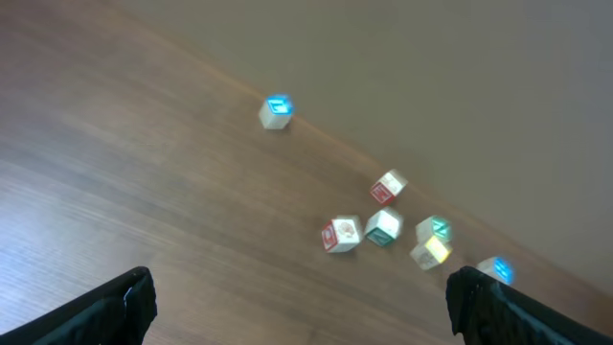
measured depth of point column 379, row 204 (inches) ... 17.6
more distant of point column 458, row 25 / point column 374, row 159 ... point column 374, row 159
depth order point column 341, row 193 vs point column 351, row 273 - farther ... point column 341, row 193
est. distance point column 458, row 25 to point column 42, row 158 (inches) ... 17.4
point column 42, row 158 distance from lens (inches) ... 11.1
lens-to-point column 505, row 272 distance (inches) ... 17.2
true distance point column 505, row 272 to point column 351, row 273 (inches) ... 9.6
